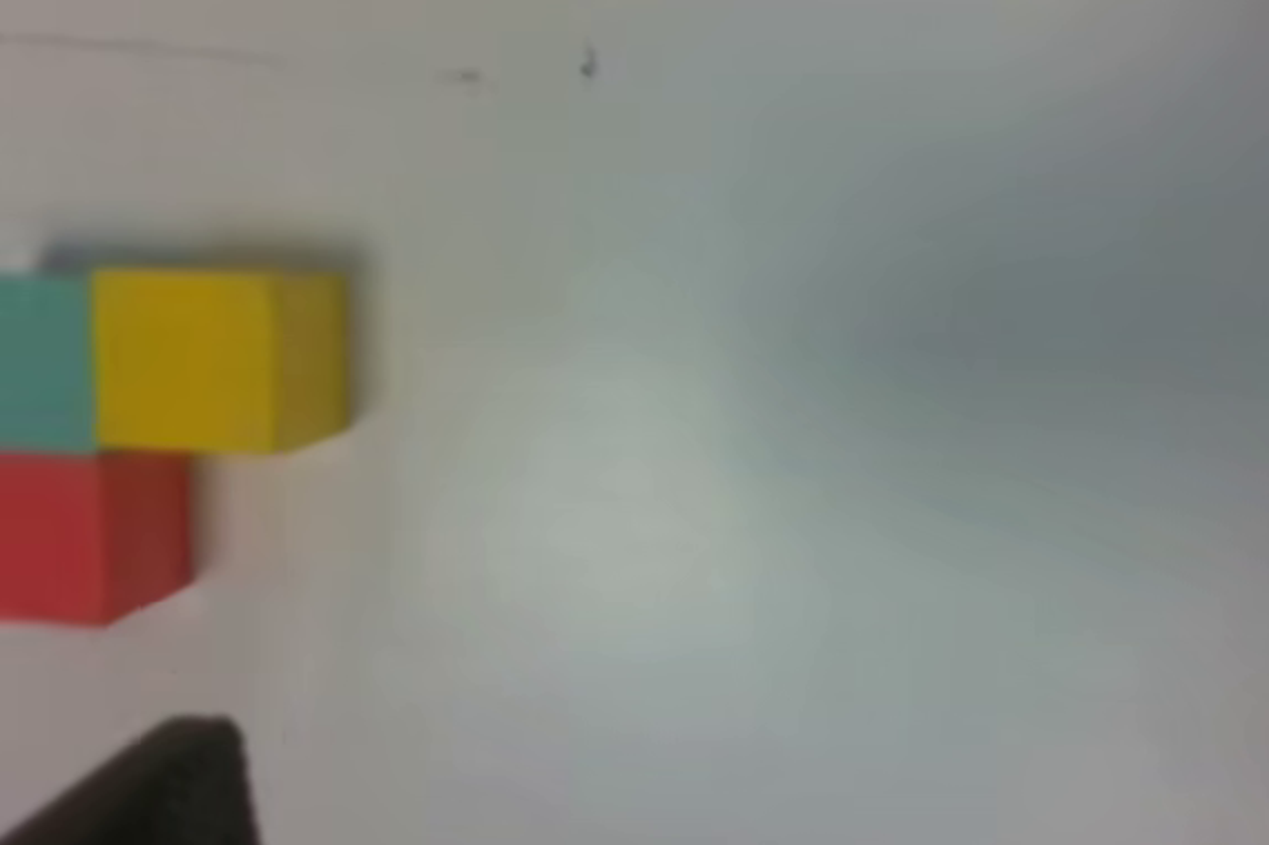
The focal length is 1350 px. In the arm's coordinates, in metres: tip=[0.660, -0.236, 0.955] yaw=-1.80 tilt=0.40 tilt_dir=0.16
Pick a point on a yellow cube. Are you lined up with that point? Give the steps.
Yellow cube: pixel (210, 357)
Going straight down, the gripper lands at: (830, 532)
Offset right in the image ≈ -0.128 m
Offset up in the image ≈ 0.038 m
Image right, in the arm's axes = (cos(yaw), sin(yaw)) = (cos(-1.80), sin(-1.80)) = (-0.227, -0.974)
Image up, in the arm's axes = (-sin(yaw), cos(yaw)) = (0.974, -0.227)
Move = offset right × image right + offset up × image up = -0.128 × (-0.227, -0.974) + 0.038 × (0.974, -0.227) = (0.066, 0.116) m
New position = tip + move = (0.660, -0.236) + (0.066, 0.116) = (0.726, -0.120) m
Distance to move = √(0.066² + 0.116²) = 0.133 m
Lined up (within 0.02 m)? 0.133 ≥ 0.02, so no
